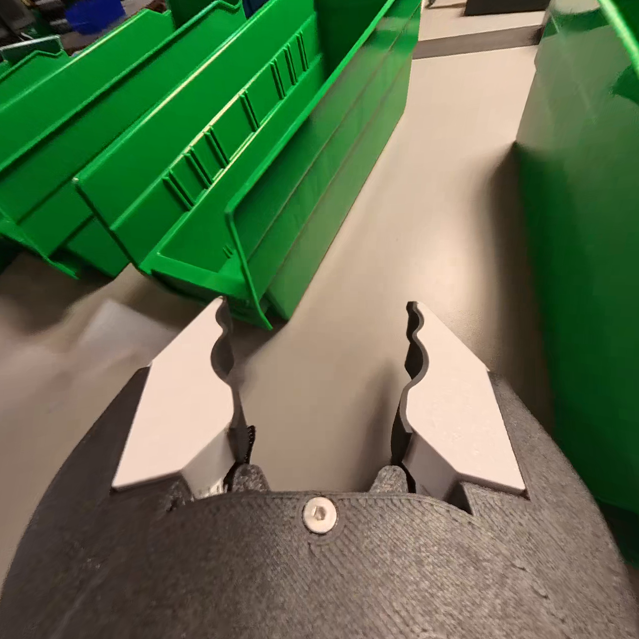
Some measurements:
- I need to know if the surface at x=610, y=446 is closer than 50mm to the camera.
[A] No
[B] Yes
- A
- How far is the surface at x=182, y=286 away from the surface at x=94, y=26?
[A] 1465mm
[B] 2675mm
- B
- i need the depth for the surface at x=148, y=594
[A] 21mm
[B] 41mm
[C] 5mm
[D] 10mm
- B
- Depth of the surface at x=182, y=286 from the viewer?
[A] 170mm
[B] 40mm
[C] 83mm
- A
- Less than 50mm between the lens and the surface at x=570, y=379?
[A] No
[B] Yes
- A
